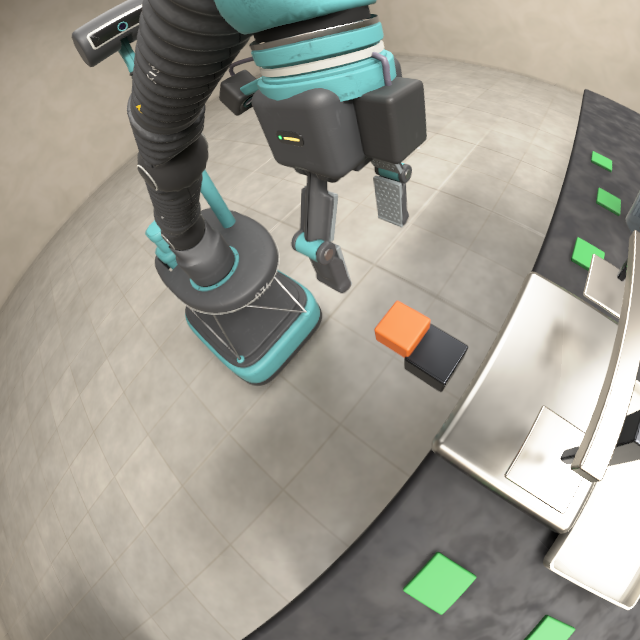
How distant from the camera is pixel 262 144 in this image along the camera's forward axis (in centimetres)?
214.8

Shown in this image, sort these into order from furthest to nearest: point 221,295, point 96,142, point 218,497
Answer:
point 96,142 → point 218,497 → point 221,295

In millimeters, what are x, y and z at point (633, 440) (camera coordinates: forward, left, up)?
(107, -189, -73)

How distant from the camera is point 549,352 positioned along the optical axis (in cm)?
23.0

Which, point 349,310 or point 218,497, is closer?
point 218,497

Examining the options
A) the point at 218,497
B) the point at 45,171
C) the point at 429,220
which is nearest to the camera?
the point at 218,497

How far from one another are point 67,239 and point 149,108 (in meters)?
3.58

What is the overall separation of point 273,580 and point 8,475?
2.19m

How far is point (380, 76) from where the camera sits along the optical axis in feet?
0.34

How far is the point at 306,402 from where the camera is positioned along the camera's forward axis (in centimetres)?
106.5

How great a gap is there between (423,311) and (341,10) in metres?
1.12

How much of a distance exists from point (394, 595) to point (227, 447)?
98.0 centimetres

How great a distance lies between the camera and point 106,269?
1885 millimetres

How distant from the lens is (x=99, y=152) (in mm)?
2775

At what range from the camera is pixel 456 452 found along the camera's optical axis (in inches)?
8.50

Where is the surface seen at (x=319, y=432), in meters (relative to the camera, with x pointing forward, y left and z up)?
(1.000, 0.002, -0.381)

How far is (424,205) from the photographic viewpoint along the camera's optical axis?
4.581 feet

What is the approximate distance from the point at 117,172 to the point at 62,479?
355.9 centimetres

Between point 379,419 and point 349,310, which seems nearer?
point 379,419

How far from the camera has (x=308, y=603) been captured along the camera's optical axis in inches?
7.69

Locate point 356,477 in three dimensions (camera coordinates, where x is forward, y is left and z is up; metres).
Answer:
(0.896, -0.117, -0.503)

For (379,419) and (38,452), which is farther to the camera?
(38,452)

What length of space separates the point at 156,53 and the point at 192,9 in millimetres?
57
